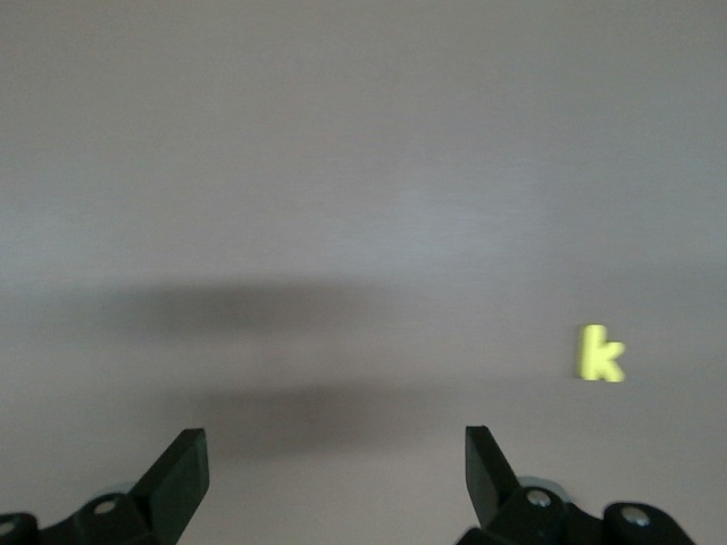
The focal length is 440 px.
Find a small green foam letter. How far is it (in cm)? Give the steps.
Location: (599, 354)
Opposite edges: (601, 378), (605, 327)
Apparent size = √((605 − 601)² + (378 − 327)²) = 51 px
Real size ≈ 3.0 cm
Distance from the camera = focal length × real size / apparent size = 440 × 3.0 / 51 = 25.9 cm
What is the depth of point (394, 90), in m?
0.257
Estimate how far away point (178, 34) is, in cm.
25.2
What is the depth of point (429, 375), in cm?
26.0
